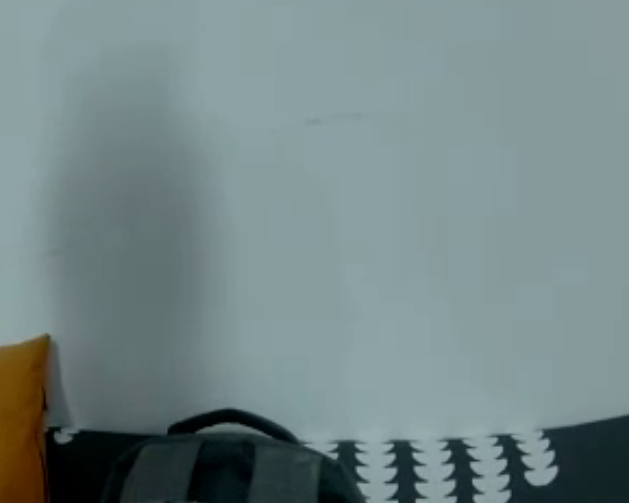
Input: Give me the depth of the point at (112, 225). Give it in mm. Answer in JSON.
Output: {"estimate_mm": 388}
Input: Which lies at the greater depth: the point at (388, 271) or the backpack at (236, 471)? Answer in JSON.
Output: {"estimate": "point at (388, 271)"}
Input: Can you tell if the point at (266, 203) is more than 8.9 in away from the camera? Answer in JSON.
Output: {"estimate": true}
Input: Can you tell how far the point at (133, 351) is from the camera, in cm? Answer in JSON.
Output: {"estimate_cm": 38.8}
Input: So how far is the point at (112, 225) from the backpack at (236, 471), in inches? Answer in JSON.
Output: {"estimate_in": 13.7}
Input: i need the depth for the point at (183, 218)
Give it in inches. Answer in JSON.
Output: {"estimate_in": 15.3}
